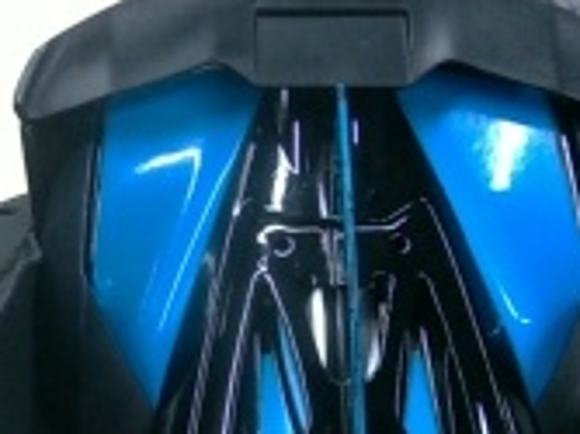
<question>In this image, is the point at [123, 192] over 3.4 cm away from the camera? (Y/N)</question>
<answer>Y</answer>
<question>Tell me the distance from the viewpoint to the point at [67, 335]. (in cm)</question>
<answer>around 8.1 cm</answer>
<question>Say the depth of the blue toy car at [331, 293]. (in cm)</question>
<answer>around 7.9 cm</answer>
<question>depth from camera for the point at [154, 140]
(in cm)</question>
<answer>around 8.0 cm</answer>
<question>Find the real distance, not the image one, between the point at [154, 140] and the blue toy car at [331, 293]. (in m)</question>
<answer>around 0.025 m</answer>
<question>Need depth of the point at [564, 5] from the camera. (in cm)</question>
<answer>around 8.4 cm</answer>
